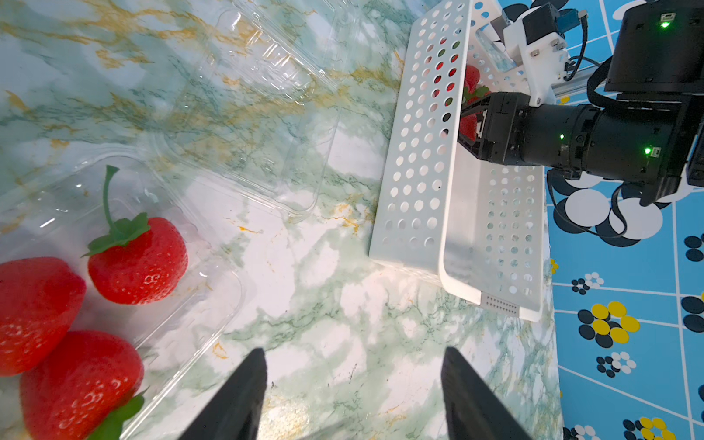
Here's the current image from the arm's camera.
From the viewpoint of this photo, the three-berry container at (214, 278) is 7.4 in away.
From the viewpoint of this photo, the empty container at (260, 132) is 8.2 in away.
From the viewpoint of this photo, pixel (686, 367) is 21.6 in away.
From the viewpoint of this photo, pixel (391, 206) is 10.6 in away.
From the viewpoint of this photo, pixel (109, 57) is 6.0 in away.
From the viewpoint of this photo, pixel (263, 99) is 8.3 in away.
